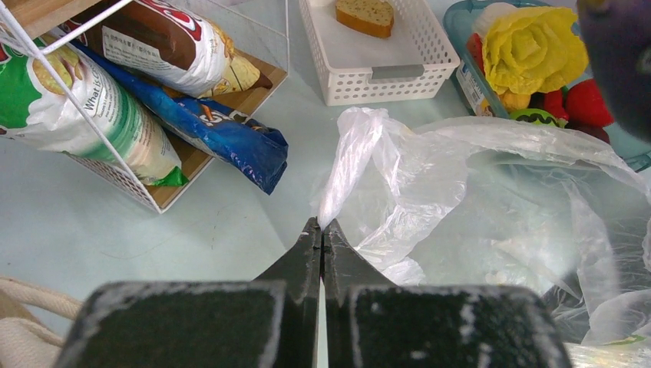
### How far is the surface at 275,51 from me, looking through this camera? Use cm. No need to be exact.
around 58 cm

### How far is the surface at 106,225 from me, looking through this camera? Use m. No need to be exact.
around 0.40 m

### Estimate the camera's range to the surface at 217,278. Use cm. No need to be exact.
around 38 cm

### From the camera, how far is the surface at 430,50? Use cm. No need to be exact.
around 56 cm

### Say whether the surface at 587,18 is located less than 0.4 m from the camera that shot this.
yes

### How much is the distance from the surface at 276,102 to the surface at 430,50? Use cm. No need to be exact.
around 27 cm

